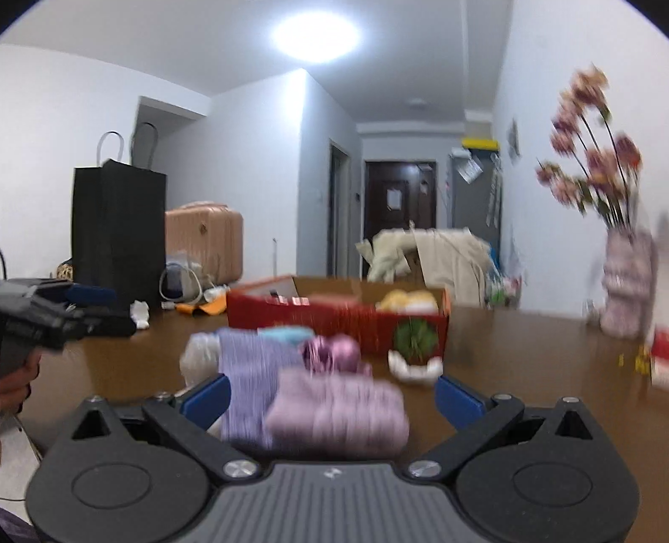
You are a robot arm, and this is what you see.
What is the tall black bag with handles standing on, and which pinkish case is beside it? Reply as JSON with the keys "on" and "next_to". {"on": "brown table", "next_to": "ribbed pink-beige case"}
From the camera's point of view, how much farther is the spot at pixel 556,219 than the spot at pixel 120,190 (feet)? 2.2
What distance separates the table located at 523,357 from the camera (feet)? 1.3
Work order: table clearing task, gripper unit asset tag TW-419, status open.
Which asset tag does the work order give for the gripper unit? TW-419
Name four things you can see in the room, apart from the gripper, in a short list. Flowers, ceiling light, door, draped chair
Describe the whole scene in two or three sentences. A gripper faces a brown tabletop holding soft purple fabric items, an open carton and various bags. Behind it, a white-walled room leads to a dark door under a bright ceiling light. A vase of dried-looking pink flowers stands to the right, and part of a hand with another device shows at the left.
